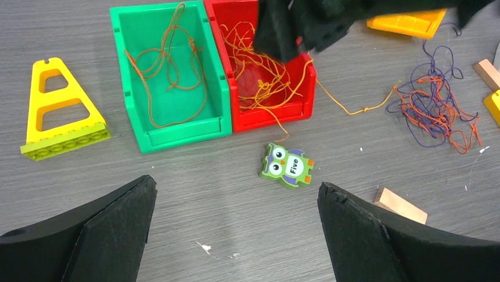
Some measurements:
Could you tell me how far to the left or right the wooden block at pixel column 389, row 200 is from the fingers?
21.7 cm to the right
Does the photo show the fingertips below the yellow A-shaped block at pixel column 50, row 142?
yes
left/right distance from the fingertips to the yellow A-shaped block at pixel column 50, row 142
22.7 cm to the left
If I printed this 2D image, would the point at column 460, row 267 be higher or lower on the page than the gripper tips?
lower
